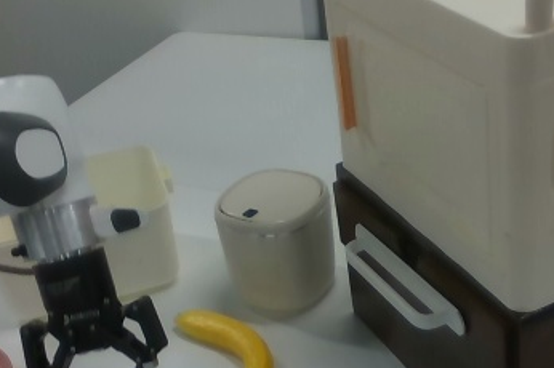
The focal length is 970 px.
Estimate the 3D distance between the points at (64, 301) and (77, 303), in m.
0.013
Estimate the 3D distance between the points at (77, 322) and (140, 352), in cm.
7.3
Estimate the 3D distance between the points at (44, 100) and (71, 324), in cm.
23.0
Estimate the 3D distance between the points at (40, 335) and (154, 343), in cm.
12.9
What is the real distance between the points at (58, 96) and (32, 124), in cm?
8.5
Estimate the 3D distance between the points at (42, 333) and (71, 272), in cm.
9.3
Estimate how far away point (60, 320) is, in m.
1.005
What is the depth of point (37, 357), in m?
1.018
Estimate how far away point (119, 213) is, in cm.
99.7
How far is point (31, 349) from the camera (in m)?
1.018
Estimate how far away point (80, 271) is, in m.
0.971
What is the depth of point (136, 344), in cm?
101.3
